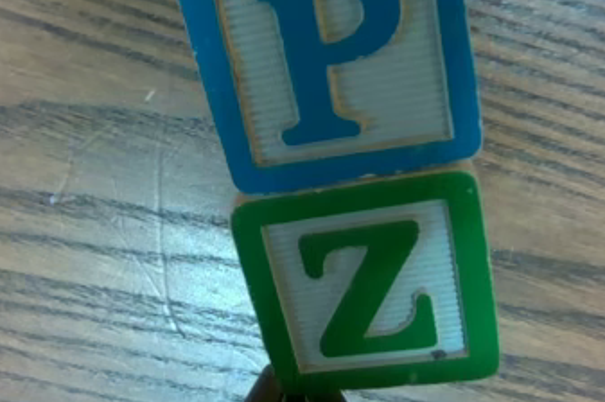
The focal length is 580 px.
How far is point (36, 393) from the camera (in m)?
0.129
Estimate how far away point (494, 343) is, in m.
0.076
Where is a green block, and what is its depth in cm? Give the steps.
Position in the image: (363, 255)
Edge pixels: (253, 303), (488, 271)
Span in pixels = √((488 − 253)² + (303 − 271)²) = 237 px
Real span ≈ 3.0 cm
Depth = focal length × real span / span in pixels = 580 × 3.0 / 237 = 7.3 cm
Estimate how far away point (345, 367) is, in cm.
7.9
